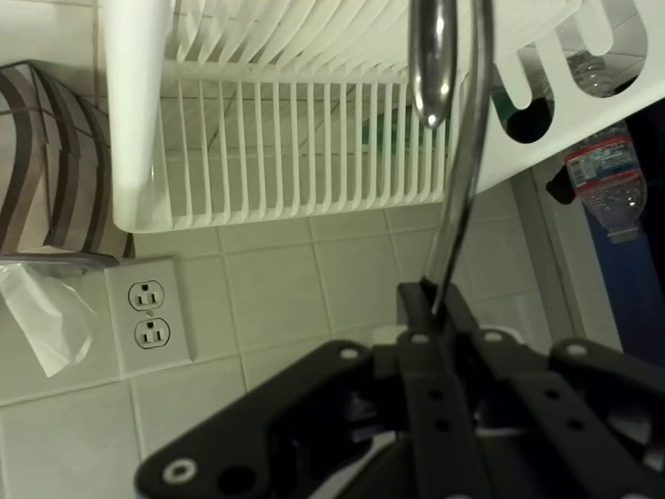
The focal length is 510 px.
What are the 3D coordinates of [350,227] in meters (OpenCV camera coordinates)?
(0.024, -0.028, 0.647)

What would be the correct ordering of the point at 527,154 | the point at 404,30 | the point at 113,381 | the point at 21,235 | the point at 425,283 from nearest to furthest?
the point at 425,283 < the point at 21,235 < the point at 404,30 < the point at 527,154 < the point at 113,381

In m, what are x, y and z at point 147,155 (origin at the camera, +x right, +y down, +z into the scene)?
(-0.096, -0.049, 0.266)

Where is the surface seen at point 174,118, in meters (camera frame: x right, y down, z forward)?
(-0.129, -0.106, 0.416)

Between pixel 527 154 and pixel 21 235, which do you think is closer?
pixel 21 235

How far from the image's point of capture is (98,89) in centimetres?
40.6

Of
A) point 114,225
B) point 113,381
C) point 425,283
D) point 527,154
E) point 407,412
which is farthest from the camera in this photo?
point 113,381

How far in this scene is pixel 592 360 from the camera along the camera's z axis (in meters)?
0.114

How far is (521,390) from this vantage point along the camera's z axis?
97 mm

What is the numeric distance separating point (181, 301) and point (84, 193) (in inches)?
7.61

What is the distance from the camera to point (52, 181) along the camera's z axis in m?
0.344

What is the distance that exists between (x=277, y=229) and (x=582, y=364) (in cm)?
50.8

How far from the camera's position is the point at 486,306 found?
28.15 inches

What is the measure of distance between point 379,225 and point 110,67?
0.499m

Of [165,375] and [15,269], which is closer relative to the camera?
[15,269]

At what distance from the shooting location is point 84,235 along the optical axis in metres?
0.365

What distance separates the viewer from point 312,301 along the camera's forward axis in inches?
23.77

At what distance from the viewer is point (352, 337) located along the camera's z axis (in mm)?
616

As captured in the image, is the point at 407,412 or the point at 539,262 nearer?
the point at 407,412

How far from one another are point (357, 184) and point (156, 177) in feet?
0.566

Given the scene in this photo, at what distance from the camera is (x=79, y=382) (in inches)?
19.07

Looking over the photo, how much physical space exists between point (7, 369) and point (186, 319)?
162 mm

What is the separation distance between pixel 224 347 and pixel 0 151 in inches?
11.32
